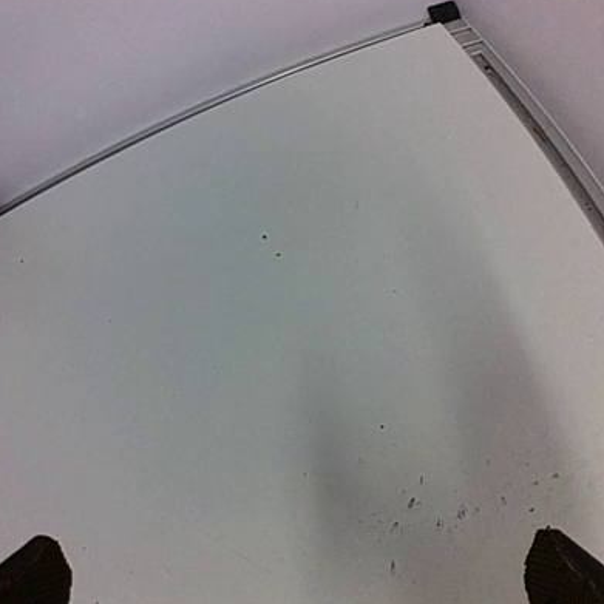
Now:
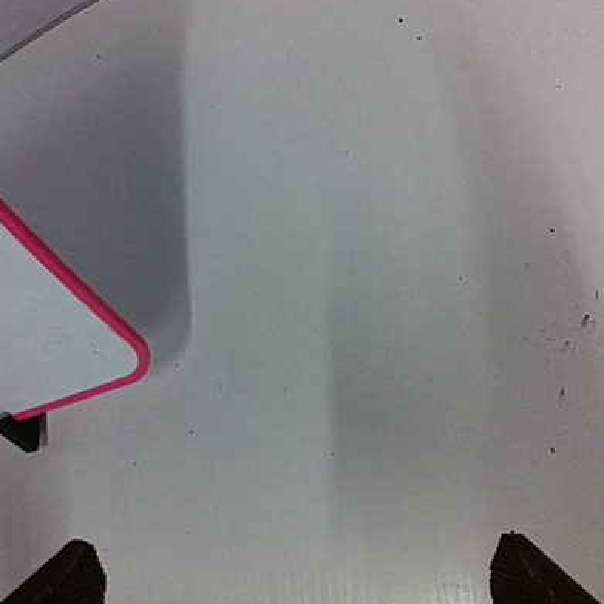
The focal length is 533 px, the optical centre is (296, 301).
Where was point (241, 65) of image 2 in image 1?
[135, 282]
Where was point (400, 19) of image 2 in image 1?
[264, 236]
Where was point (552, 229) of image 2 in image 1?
[382, 426]
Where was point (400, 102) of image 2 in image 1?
[260, 318]
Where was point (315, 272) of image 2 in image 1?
[190, 472]
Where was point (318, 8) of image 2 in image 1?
[199, 226]
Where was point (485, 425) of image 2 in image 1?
[329, 595]
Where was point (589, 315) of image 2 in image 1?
[415, 498]
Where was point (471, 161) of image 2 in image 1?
[315, 370]
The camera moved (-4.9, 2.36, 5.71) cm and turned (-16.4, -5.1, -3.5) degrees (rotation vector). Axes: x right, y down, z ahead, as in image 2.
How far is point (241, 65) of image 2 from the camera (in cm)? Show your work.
Match in image 1: (135, 282)
Lens distortion: too large to triangulate
Depth by eye ≈ 33.9 cm
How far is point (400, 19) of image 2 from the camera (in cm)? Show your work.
Match in image 1: (264, 236)
Lens distortion: too large to triangulate
Depth by eye ≈ 30.2 cm
